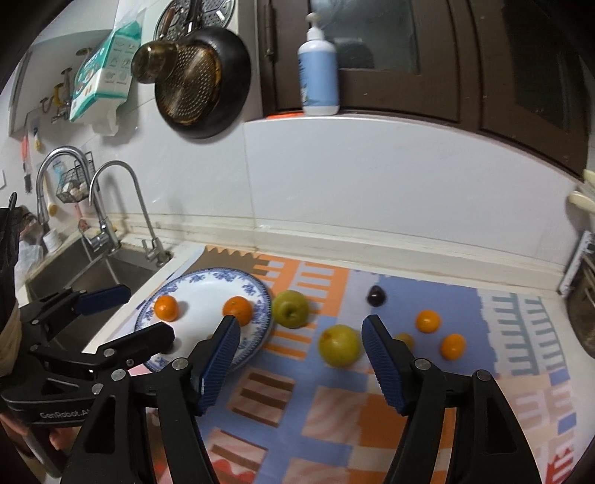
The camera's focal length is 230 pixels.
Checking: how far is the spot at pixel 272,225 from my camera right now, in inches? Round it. 17 in
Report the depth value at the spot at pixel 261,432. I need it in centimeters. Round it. 18 cm
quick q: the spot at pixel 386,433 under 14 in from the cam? Yes
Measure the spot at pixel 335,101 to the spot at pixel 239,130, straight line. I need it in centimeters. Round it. 17 cm
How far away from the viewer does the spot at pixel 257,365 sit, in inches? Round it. 10 in
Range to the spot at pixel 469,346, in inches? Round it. 9 in
